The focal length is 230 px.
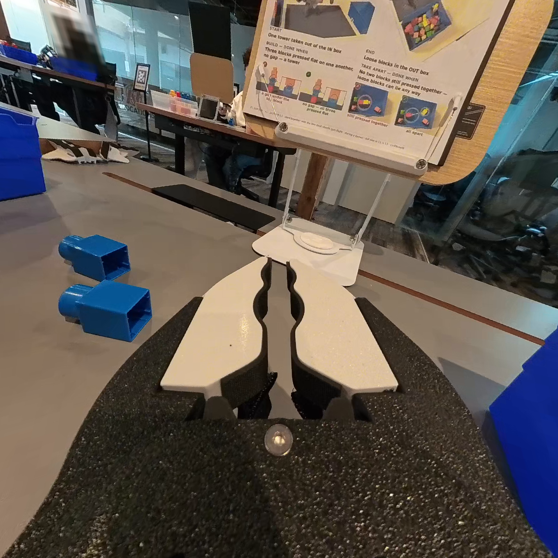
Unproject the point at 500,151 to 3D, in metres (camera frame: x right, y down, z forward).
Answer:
(2.754, -1.588, 2.918)

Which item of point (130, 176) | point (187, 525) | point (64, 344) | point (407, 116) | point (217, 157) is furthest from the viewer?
point (217, 157)

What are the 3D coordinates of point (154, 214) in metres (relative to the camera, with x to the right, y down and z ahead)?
(-0.207, -0.107, 0.390)

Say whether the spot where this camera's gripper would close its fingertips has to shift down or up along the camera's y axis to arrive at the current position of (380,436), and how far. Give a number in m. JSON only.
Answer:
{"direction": "down", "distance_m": 0.043}

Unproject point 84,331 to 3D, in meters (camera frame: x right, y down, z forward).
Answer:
(-0.152, 0.041, 0.183)

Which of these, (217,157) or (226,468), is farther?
(217,157)

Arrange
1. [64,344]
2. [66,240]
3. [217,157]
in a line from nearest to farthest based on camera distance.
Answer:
1. [64,344]
2. [66,240]
3. [217,157]

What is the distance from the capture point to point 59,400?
0.468ft

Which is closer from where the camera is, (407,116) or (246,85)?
(407,116)

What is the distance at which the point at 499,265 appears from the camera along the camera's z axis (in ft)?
8.728

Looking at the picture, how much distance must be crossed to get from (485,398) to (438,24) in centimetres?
42.6

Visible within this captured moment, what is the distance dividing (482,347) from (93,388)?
39.3 centimetres

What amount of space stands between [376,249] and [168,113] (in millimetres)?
1911

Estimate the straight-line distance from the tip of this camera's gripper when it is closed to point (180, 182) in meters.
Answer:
0.542

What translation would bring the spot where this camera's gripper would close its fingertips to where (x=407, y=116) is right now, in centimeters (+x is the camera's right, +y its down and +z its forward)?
(17.0, -20.4, 16.7)

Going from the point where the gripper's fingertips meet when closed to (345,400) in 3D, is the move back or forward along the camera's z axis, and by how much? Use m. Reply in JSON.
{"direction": "back", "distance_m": 0.084}

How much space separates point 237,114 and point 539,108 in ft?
11.721

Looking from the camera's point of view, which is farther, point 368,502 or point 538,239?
point 538,239

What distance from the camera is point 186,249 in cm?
32.1

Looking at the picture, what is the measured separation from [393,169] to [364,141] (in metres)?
0.056

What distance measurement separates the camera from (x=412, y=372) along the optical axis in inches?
2.59

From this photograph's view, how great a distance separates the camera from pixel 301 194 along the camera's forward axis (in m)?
2.480

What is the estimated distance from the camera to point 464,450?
50 millimetres

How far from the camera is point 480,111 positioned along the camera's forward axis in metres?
0.297

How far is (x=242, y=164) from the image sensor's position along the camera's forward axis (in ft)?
6.845

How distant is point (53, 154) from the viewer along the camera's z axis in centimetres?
49.8
